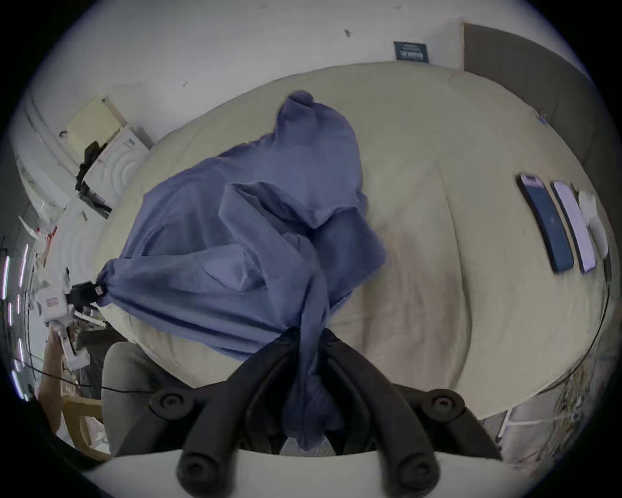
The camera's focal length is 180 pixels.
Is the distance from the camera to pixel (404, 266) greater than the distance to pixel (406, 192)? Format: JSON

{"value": false}

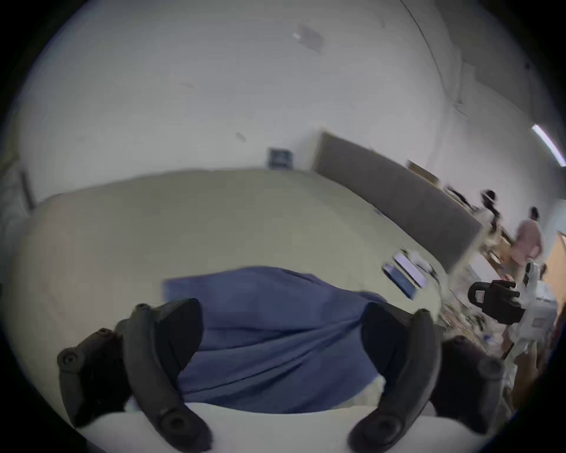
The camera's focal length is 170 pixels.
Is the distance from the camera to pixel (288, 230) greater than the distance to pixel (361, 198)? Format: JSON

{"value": false}

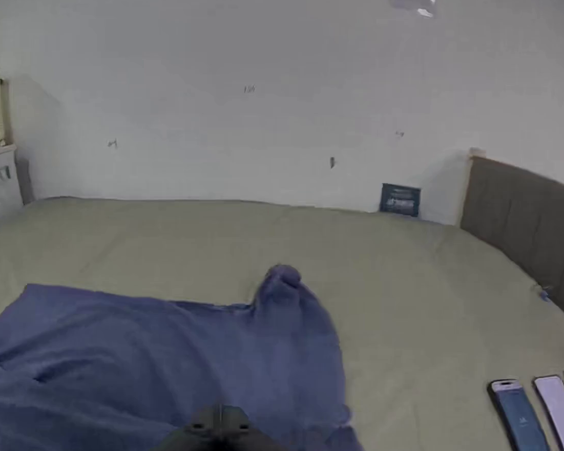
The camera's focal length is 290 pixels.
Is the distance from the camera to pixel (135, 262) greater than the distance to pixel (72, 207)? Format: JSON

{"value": false}

